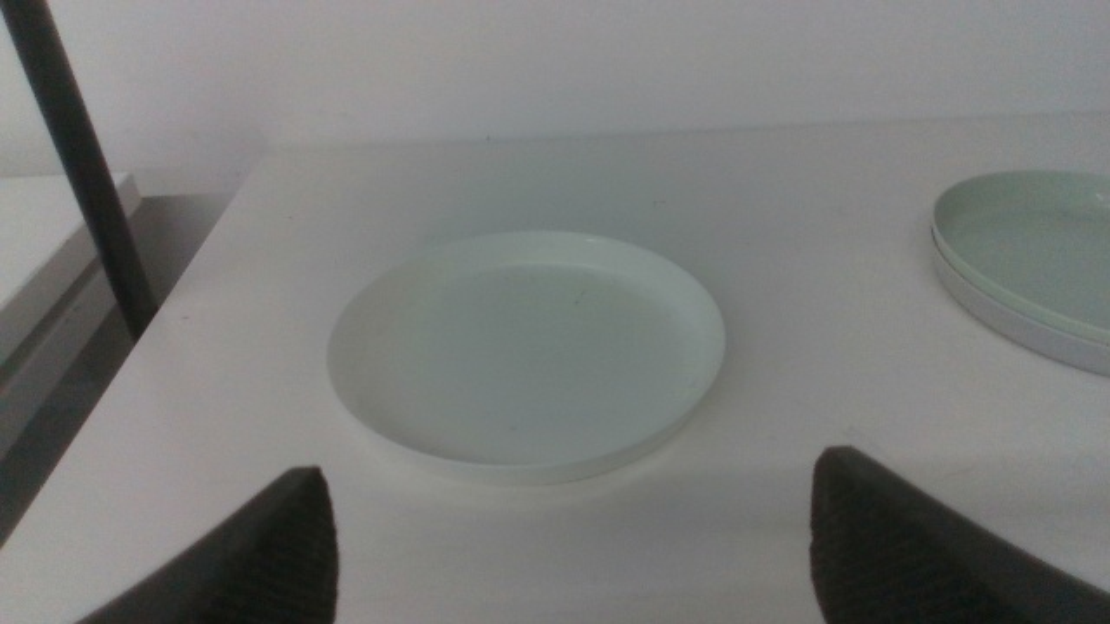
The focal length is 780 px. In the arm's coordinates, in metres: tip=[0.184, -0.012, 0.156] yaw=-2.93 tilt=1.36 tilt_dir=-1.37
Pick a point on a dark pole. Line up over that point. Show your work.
Dark pole: pixel (37, 40)
Where the gripper would land: below the image
Error right in the image ~ -0.233 m
Error up in the image ~ 0.280 m
Image right, in the arm's axes = (cos(yaw), sin(yaw)) = (cos(-2.93), sin(-2.93)) = (-0.978, -0.210)
Image up, in the arm's axes = (-sin(yaw), cos(yaw)) = (0.210, -0.978)
Move = error right * image right + error up * image up = -0.233 * (-0.978, -0.210) + 0.280 * (0.210, -0.978) = (0.287, -0.225) m
New position = tip + move = (0.184, -0.012) + (0.287, -0.225) = (0.471, -0.237) m
Distance to move = sqrt(0.287**2 + (-0.225)**2) = 0.365 m
Lined up already (within 0.02 m)? 0.365 >= 0.02, so no
